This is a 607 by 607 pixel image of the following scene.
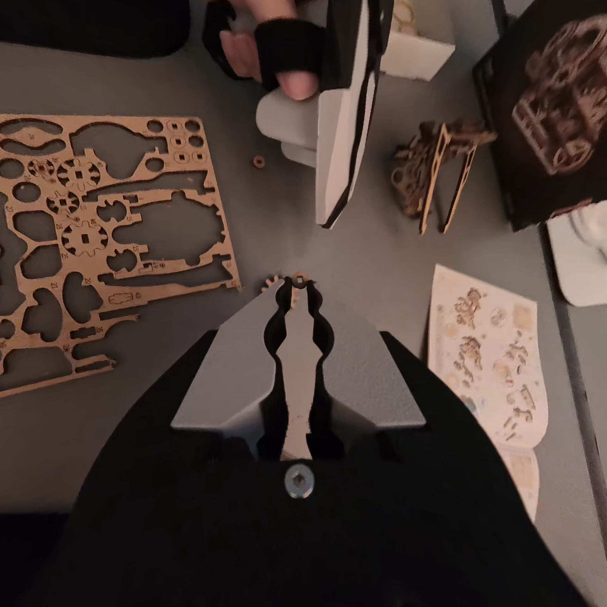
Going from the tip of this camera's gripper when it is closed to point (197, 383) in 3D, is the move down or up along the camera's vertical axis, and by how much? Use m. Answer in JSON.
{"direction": "down", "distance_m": 0.037}

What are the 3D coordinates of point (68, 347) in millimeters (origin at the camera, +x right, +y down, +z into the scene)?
(-135, 25, 147)

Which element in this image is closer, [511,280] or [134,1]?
[134,1]

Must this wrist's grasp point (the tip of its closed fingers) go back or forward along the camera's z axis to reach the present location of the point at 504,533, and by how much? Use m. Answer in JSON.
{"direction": "back", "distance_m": 0.107}

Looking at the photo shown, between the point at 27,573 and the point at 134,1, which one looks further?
the point at 134,1

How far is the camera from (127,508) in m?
0.050

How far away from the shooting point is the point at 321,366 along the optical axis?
0.080 m

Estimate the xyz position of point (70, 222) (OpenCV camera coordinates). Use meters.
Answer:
(-0.142, -0.050, 0.156)

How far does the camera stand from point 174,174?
0.182 m

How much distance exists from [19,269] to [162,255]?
73 millimetres

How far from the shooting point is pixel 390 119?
0.252 m

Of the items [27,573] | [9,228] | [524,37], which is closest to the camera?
[27,573]

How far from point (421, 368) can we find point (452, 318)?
0.191 metres

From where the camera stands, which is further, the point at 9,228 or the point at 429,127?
the point at 429,127

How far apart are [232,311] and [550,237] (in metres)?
0.369

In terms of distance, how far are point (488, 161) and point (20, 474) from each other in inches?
18.27

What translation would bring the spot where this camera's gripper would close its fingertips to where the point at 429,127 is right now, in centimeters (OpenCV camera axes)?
(10.9, -13.7, 6.5)

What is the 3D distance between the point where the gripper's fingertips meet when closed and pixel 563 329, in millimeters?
329

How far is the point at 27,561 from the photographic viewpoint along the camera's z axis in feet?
0.392

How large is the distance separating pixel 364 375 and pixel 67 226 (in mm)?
193

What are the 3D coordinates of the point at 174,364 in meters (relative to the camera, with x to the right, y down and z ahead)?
(-0.041, 0.020, 0.082)

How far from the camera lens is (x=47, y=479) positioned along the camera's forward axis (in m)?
0.139

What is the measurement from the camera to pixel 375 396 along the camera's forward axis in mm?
71

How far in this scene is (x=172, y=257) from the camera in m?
0.174

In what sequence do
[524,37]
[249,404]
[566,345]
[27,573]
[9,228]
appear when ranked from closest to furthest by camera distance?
[249,404] < [27,573] < [9,228] < [524,37] < [566,345]

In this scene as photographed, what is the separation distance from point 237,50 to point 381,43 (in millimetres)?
87

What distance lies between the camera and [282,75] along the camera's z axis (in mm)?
133
